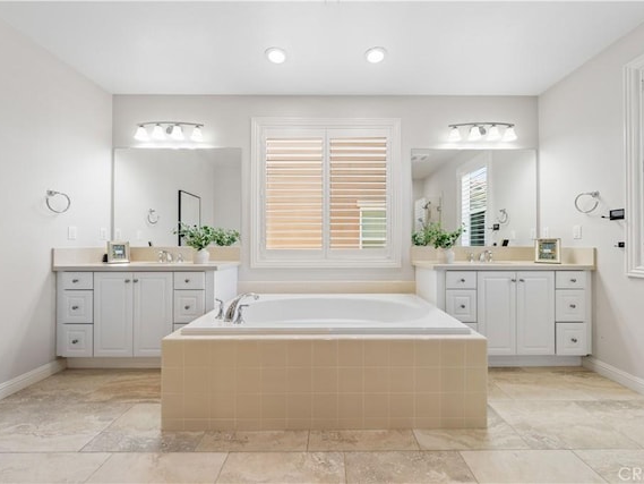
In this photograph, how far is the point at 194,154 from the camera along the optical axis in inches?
139

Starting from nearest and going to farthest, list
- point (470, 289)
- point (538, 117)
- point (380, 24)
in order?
point (380, 24), point (470, 289), point (538, 117)

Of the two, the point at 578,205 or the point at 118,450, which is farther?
the point at 578,205

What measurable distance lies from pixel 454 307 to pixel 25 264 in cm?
306

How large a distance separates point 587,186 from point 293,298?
2456 millimetres

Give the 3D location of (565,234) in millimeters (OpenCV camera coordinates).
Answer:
(2034, -67, 3150)

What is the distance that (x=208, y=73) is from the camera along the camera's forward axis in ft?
10.1

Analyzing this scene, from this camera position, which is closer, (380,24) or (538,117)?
(380,24)

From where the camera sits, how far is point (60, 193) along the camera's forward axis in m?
2.92

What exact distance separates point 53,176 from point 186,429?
2.13 metres

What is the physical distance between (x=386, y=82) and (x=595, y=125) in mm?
1617

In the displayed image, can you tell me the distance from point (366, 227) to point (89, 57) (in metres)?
2.54

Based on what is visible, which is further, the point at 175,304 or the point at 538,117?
the point at 538,117

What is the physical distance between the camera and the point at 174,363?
6.57ft

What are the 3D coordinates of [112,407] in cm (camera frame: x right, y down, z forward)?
(-125, 99, 230)

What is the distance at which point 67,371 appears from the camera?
117 inches

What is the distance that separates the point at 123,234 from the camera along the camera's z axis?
11.6ft

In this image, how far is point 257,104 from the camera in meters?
3.51

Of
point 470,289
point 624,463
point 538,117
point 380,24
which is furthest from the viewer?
point 538,117

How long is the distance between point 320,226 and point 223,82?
1.48 m

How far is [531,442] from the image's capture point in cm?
185

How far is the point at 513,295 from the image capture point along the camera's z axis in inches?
116

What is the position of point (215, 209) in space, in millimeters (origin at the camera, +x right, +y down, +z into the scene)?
(-972, -301, 3516)
